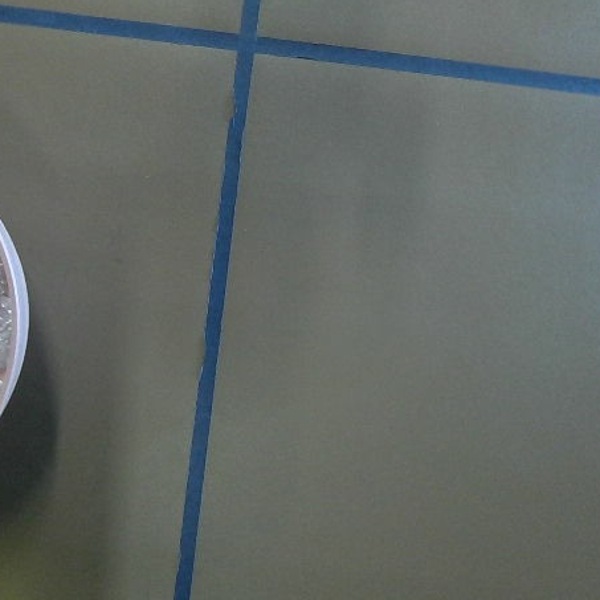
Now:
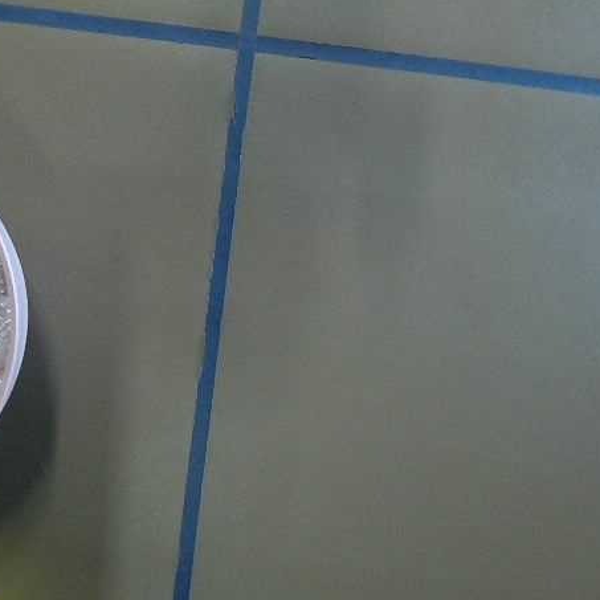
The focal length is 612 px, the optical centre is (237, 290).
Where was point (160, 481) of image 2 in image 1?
[161, 481]
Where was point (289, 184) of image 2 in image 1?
[289, 185]
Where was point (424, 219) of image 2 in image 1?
[424, 219]
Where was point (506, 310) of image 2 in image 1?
[506, 310]
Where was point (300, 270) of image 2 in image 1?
[300, 271]
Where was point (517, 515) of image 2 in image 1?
[517, 515]
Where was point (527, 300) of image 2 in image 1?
[527, 299]
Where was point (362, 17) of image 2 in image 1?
[361, 18]
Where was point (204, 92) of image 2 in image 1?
[204, 92]
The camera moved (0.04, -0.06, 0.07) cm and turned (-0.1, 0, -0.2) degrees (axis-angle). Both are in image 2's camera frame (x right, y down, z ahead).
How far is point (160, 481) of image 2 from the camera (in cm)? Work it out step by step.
Same point in image 1: (161, 481)
Lens distortion: small
Without the rotation = (161, 481) rotated by (0.1, 0, 0.2) degrees = (160, 480)
Shift in y = 480 - 481 = -1 px, too small to triangulate
Estimated depth ~ 38.1 cm
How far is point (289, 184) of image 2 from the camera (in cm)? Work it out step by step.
Same point in image 1: (289, 185)
Lens distortion: small
Without the rotation = (289, 185) rotated by (0.1, 0, 0.2) degrees = (289, 184)
Shift in x = 289 - 289 = 0 px, too small to triangulate
Estimated depth ~ 37.4 cm
